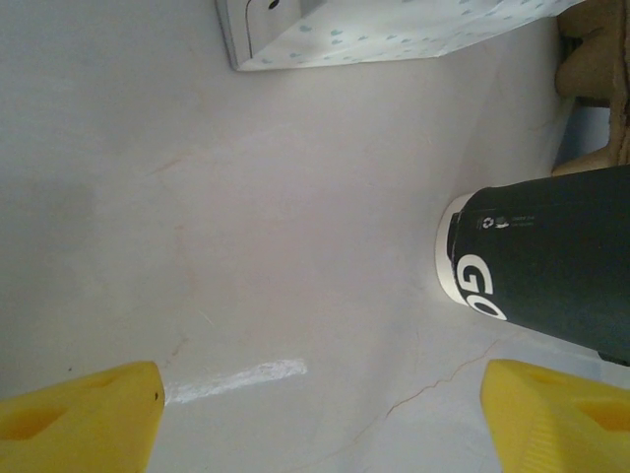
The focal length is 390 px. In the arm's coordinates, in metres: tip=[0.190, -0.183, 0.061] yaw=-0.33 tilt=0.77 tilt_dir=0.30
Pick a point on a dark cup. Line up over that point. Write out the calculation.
Dark cup: pixel (561, 266)
Spot straight below the gripper: (235, 336)
Offset right in the picture ≈ 0.098 m
Offset up in the picture ≈ 0.021 m
Picture right, in the arm's axes = (cos(yaw), sin(yaw)) = (cos(-0.33), sin(-0.33)) = (0.946, -0.324)
Picture up, in the arm's axes = (-sin(yaw), cos(yaw)) = (0.324, 0.946)
Move = offset right * picture right + offset up * picture up = 0.098 * (0.946, -0.324) + 0.021 * (0.324, 0.946) = (0.100, -0.012) m
New position = tip + move = (0.190, -0.183) + (0.100, -0.012) = (0.290, -0.195) m
Length of the move = sqrt(0.100^2 + (-0.012)^2) = 0.101 m
Lined up before moving (within 0.02 m)? 0.101 >= 0.02, so no
